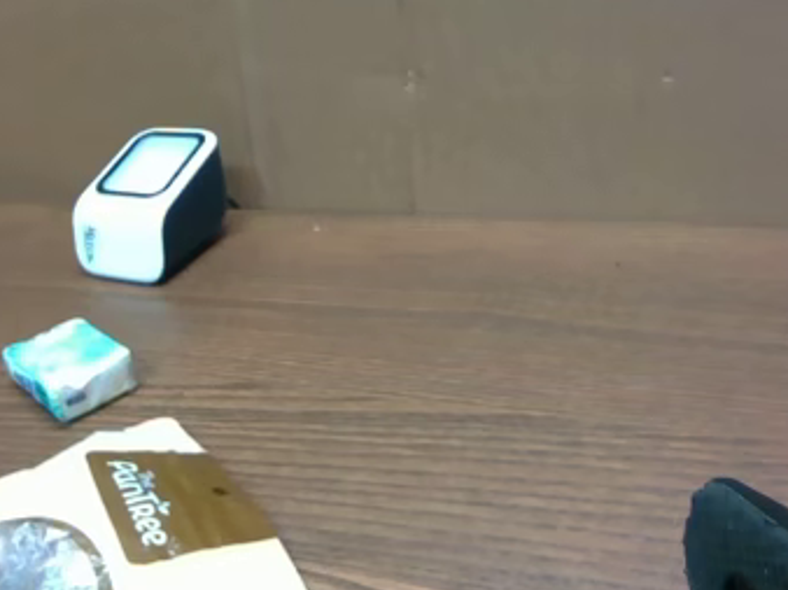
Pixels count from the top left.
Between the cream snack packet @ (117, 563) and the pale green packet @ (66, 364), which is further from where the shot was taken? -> The pale green packet
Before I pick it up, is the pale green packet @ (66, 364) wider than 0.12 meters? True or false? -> False
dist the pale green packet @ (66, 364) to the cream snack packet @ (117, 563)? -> 0.173 meters
